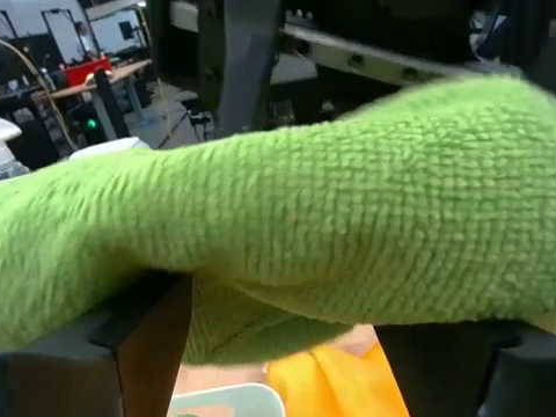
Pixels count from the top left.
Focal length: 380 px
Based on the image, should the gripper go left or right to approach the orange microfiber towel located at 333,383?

Right

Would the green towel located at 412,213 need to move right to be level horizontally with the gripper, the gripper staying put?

No

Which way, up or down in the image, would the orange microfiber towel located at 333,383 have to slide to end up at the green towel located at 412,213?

Up

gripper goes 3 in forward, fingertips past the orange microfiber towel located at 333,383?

No

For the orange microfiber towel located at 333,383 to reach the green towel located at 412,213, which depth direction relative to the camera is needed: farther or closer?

Closer

